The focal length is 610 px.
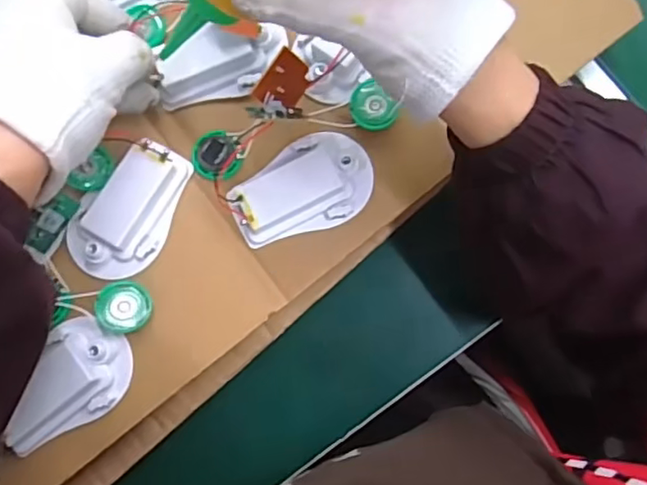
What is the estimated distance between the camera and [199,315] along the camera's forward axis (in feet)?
1.095

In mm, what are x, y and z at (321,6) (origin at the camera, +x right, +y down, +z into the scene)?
(-1, -82, 211)

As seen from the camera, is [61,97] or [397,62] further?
[61,97]

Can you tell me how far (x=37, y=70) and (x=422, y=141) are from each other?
190mm

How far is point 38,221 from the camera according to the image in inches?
12.23

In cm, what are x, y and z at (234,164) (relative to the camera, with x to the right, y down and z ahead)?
(-5.1, -4.4, 34.7)

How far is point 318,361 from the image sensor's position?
362 millimetres

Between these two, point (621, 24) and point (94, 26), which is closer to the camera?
point (94, 26)

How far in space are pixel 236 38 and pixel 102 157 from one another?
0.102 metres

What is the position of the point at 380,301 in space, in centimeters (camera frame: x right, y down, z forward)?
(3.4, 3.6, 36.1)

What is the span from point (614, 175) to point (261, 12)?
0.515ft

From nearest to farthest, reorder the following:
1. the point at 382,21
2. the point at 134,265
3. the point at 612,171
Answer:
the point at 382,21 → the point at 612,171 → the point at 134,265

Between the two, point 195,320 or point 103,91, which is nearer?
point 103,91

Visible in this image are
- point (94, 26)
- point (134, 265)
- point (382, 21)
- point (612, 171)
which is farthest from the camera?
point (134, 265)

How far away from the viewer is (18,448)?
326mm

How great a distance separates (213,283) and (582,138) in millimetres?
201

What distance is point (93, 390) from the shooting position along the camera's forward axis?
323 millimetres

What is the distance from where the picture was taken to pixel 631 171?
0.827ft

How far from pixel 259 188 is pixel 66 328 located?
129mm

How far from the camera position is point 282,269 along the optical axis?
33.8 centimetres

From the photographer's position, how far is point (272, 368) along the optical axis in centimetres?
36.2

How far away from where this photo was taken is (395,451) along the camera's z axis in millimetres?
290
